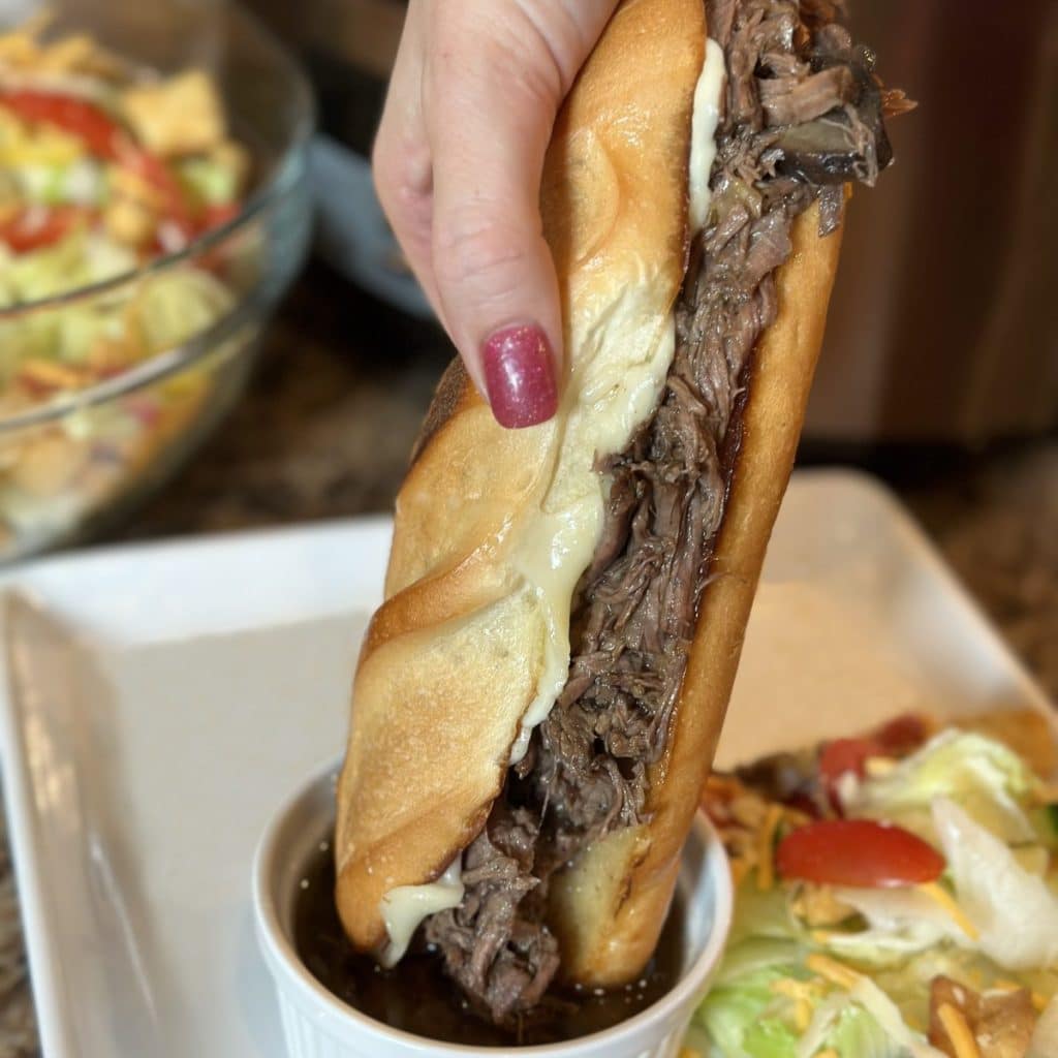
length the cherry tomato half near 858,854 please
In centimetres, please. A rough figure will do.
3 centimetres
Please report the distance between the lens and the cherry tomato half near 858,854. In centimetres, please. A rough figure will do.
34 centimetres
